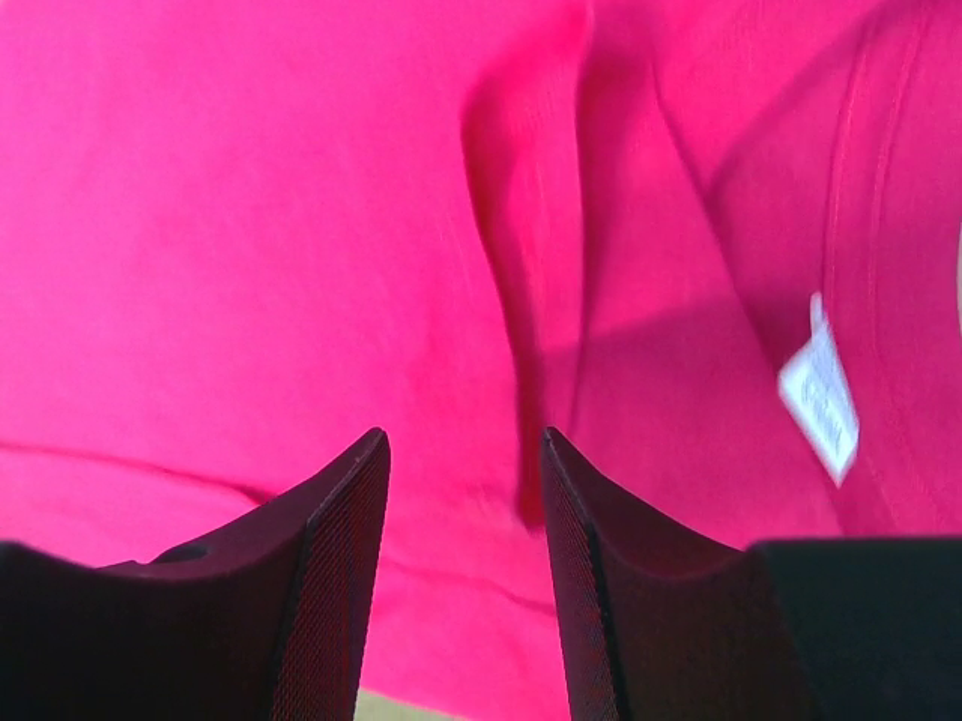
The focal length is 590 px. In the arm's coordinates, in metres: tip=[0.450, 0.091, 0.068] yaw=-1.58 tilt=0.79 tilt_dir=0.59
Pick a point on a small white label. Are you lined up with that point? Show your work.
Small white label: at (813, 386)
Where the gripper would land, going straight down: (538, 394)
Error right in the image ≈ 0.076 m
Error up in the image ≈ 0.021 m
Image right, in the arm's axes = (cos(yaw), sin(yaw)) = (cos(-1.58), sin(-1.58)) = (-0.009, -1.000)
Image up, in the arm's axes = (-sin(yaw), cos(yaw)) = (1.000, -0.009)
Move = error right × image right + error up × image up = 0.076 × (-0.009, -1.000) + 0.021 × (1.000, -0.009) = (0.020, -0.076) m
Goal = tip + move = (0.450, 0.091) + (0.020, -0.076) = (0.470, 0.015) m
Distance to move = √(0.020² + (-0.076)²) = 0.079 m
Lined up (within 0.02 m)? 0.079 ≥ 0.02, so no
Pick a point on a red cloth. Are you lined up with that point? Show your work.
Red cloth: at (298, 224)
Where the gripper would land, going straight down: (538, 394)
Error right in the image ≈ -0.097 m
Error up in the image ≈ 0.053 m
Image right, in the arm's axes = (cos(yaw), sin(yaw)) = (cos(-1.58), sin(-1.58)) = (-0.009, -1.000)
Image up, in the arm's axes = (-sin(yaw), cos(yaw)) = (1.000, -0.009)
Move = error right × image right + error up × image up = -0.097 × (-0.009, -1.000) + 0.053 × (1.000, -0.009) = (0.054, 0.097) m
Goal = tip + move = (0.450, 0.091) + (0.054, 0.097) = (0.504, 0.188) m
Distance to move = √(0.054² + 0.097²) = 0.111 m
Lined up (within 0.02 m)? 0.111 ≥ 0.02, so no
